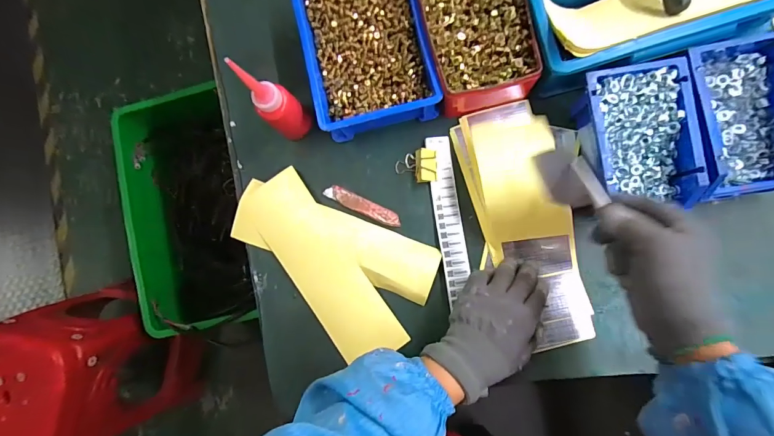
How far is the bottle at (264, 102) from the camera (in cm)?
42.1
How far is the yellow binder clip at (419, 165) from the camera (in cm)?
45.8
